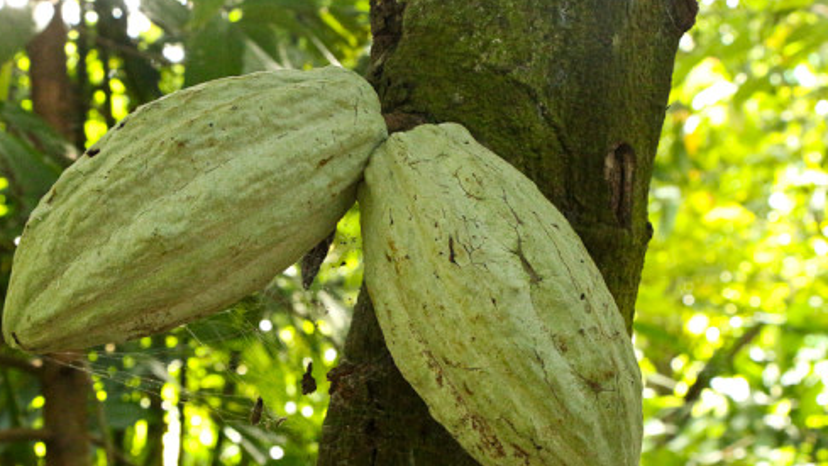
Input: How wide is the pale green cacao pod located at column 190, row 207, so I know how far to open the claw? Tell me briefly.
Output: 3.4 inches
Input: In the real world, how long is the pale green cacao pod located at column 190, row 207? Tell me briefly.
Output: 7.1 inches end to end.
